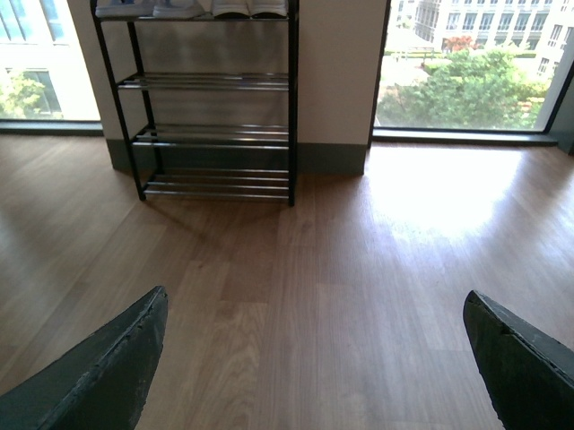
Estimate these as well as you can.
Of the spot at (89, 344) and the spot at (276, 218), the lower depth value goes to the spot at (89, 344).
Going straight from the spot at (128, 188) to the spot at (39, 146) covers 24 in.
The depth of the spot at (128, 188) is 46 in.
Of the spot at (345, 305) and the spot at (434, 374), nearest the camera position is the spot at (434, 374).
